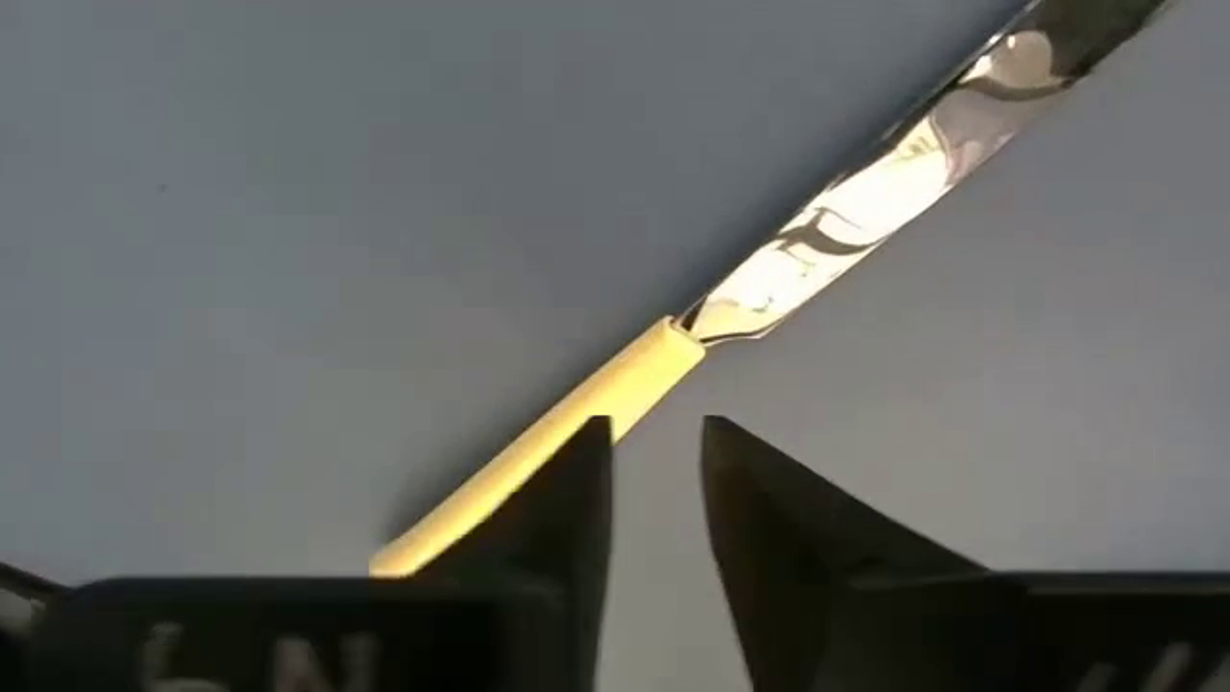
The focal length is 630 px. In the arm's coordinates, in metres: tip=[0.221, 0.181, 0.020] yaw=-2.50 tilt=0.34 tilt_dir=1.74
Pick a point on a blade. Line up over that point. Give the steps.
Blade: at (1061, 35)
Where the gripper would land: (682, 360)
Gap right in the picture ≈ 0.051 m
Gap up in the picture ≈ 0.062 m
Picture right, in the arm's axes = (cos(yaw), sin(yaw)) = (cos(-2.50), sin(-2.50)) = (-0.801, -0.598)
Picture up, in the arm's axes = (-sin(yaw), cos(yaw)) = (0.598, -0.801)
Move = gap right × picture right + gap up × picture up = 0.051 × (-0.801, -0.598) + 0.062 × (0.598, -0.801) = (-0.004, -0.080) m
Target = tip + move = (0.221, 0.181) + (-0.004, -0.080) = (0.217, 0.101) m
Distance to move = √((-0.004)² + (-0.080)²) = 0.080 m
Already lined up (within 0.02 m)? 0.080 ≥ 0.02, so no
